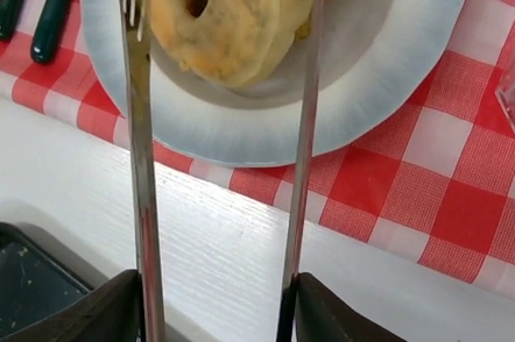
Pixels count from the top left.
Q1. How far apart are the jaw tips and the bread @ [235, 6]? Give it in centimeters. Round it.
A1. approx 13 cm

